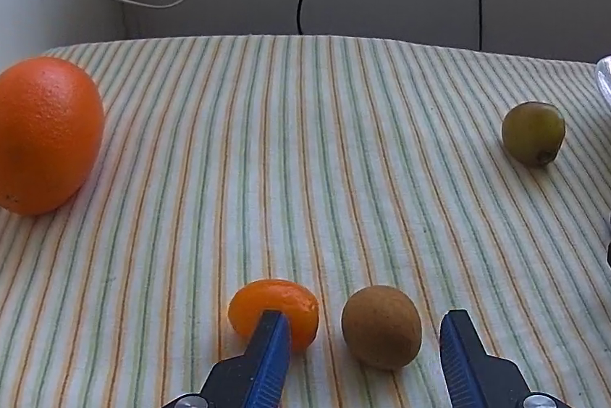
Operator: Would a leftward swipe starting at the brown fruit located at (380, 319), as seen by the camera, head toward the small orange fruit located at (284, 296)?
Robot: yes
Operator: If someone named the wrong side of the small orange fruit located at (284, 296) for the brown fruit located at (380, 319) from the camera's view, which side would the error say: left or right?
Robot: left
